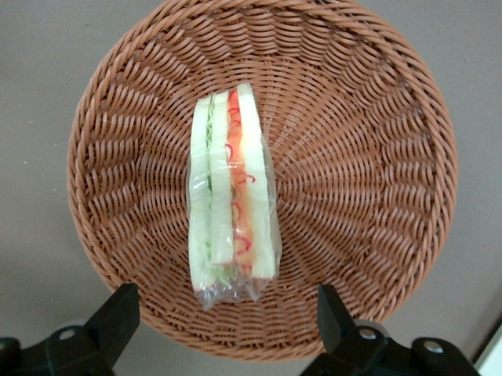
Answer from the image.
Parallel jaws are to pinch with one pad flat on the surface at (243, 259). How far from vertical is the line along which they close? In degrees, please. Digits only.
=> 27
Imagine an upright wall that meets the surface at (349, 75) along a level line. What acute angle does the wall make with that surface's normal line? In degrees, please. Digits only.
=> 68
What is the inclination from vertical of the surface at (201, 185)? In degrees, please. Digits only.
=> 56
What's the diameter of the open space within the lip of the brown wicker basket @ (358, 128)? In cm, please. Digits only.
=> 27.7
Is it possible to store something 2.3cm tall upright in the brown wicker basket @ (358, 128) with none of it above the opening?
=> yes
